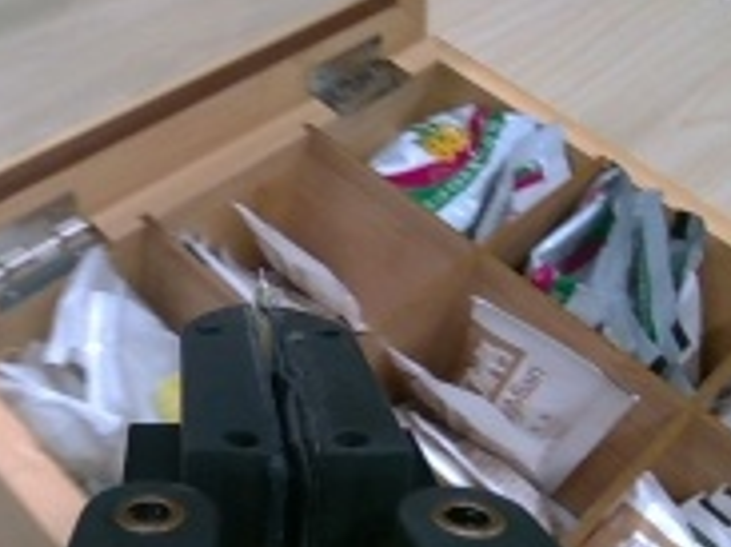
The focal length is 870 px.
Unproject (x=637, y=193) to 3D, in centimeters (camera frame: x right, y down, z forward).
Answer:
(8.3, -2.4, 30.0)

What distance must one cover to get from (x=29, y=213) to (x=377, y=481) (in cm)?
17.8

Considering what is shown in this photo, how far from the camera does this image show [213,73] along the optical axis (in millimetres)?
274

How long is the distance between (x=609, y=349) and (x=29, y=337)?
6.20 inches

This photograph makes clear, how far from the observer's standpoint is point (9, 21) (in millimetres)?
217

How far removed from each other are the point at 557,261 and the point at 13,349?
161mm

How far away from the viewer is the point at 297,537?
0.273 ft

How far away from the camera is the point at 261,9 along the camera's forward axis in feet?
0.940

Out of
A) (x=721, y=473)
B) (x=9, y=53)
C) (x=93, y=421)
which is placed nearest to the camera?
(x=93, y=421)

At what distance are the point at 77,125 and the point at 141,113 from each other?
0.070ft

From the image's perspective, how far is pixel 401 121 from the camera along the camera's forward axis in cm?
33.1

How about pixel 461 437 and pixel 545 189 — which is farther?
pixel 545 189

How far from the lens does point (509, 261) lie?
0.918ft

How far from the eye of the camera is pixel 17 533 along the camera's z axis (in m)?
0.201

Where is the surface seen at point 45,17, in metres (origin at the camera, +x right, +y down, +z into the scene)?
(-0.085, -0.069, 0.226)

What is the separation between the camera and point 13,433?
191 mm

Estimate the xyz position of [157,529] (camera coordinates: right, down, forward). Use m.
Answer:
(-0.017, 0.021, 0.068)

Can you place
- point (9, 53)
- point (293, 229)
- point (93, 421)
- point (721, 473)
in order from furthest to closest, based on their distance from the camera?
1. point (293, 229)
2. point (721, 473)
3. point (9, 53)
4. point (93, 421)

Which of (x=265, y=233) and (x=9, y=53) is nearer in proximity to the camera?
(x=9, y=53)

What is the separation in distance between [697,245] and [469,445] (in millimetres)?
100

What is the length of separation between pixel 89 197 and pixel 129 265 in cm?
2.3

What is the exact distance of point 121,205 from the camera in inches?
9.81
